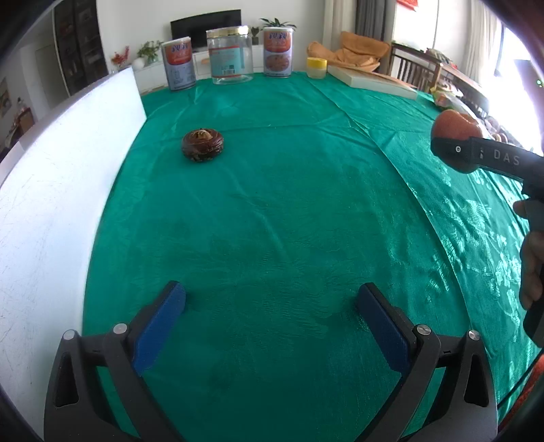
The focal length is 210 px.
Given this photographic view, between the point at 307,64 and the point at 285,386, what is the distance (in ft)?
1.738

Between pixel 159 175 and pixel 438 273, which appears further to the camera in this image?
pixel 159 175

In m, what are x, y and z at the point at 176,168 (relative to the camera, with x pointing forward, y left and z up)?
(0.181, 0.088, 0.054)

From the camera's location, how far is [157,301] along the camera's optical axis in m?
0.085

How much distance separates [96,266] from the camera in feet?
0.392

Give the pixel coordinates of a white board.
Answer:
[50, 204]

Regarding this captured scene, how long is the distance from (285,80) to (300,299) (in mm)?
420

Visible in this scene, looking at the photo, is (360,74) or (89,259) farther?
(360,74)

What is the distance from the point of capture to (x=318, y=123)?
0.756 feet

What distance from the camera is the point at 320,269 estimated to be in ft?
0.399

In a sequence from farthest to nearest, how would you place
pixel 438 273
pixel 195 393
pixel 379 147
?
pixel 379 147 > pixel 438 273 > pixel 195 393

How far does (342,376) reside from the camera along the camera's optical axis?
8.4 centimetres

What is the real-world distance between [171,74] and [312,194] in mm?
406

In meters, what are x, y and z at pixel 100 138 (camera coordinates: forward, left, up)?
(0.150, 0.174, 0.090)

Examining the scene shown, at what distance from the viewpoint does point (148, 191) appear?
0.539 ft

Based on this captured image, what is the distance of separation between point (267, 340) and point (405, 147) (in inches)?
10.13

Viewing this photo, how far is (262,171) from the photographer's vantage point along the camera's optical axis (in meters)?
0.174

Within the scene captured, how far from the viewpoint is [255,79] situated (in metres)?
0.364
